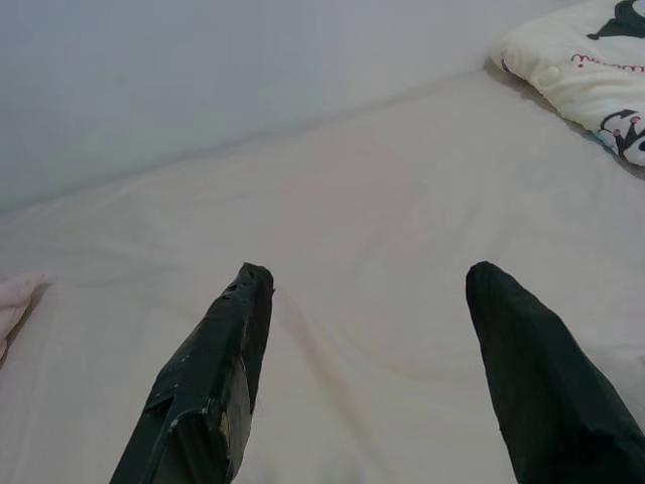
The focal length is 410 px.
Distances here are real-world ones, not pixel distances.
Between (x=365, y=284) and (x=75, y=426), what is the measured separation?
0.360 m

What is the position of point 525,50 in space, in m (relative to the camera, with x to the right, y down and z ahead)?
(0.370, -0.356, 0.760)

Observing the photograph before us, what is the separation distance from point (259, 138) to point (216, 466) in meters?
0.835

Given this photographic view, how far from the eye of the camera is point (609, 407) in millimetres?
61

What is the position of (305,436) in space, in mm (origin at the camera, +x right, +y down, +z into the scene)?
(-20, 183, 385)

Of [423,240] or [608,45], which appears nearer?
[423,240]

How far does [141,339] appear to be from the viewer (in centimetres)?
51.2

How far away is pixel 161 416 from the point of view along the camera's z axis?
0.061m

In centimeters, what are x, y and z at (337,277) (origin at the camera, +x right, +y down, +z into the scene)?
(1.3, 4.6, 52.4)

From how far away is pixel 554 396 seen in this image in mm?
66

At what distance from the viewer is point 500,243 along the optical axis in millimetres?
516

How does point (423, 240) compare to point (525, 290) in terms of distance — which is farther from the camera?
point (423, 240)

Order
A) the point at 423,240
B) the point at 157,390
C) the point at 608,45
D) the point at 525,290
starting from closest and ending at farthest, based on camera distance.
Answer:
1. the point at 157,390
2. the point at 525,290
3. the point at 423,240
4. the point at 608,45

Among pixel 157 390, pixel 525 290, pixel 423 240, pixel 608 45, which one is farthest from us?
pixel 608 45

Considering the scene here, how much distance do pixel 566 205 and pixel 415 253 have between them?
8.39 inches

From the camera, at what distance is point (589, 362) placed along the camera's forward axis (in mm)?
68

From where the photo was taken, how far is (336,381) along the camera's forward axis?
419 mm

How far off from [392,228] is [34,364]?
500mm

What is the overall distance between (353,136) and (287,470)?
597 millimetres

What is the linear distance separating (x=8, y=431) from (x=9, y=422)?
11 millimetres

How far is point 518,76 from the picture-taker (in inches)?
30.87

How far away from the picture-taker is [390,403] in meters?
0.392
